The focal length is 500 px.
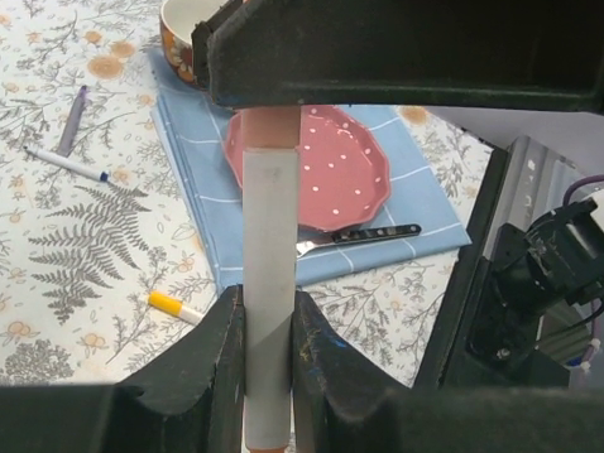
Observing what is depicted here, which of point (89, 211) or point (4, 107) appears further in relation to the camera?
point (4, 107)

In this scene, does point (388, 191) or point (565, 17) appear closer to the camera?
point (565, 17)

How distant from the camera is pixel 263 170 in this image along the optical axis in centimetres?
11.3

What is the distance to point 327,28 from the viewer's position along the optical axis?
96 millimetres

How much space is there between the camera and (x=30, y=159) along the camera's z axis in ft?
1.571

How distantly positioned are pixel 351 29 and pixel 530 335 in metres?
0.528

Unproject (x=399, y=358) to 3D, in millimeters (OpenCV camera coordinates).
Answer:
(95, 129, 484)

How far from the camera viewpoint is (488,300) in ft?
1.801

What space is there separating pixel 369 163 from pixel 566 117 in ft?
1.058

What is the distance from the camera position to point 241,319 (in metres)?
0.117

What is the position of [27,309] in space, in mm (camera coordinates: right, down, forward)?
(-230, 70, 398)

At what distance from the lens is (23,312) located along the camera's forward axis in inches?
15.60

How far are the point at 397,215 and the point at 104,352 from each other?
1.151 feet

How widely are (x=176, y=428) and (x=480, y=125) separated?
0.779 metres

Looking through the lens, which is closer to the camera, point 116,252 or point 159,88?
point 116,252

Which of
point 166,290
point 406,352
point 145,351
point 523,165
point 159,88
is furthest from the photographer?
point 523,165

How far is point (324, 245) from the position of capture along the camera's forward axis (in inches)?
20.51

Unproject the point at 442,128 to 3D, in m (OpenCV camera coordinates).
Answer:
(0.198, -0.139, 0.714)

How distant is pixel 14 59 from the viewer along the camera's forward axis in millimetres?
544

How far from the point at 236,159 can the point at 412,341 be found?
10.41 inches

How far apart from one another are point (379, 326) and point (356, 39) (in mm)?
428

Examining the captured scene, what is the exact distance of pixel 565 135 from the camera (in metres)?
0.737

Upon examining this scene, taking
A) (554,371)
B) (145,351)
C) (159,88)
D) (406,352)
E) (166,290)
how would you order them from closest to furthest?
(145,351) < (166,290) < (406,352) < (554,371) < (159,88)
